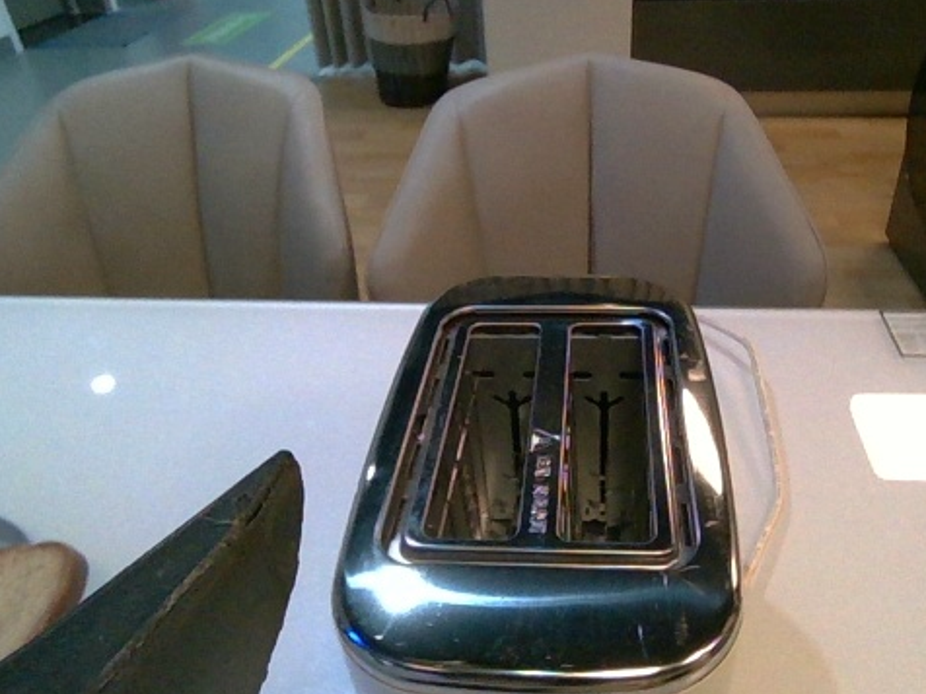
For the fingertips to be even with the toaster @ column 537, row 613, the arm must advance 101 millimetres.
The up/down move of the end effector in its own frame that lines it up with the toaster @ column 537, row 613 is 153 millimetres down.
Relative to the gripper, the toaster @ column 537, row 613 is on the left.
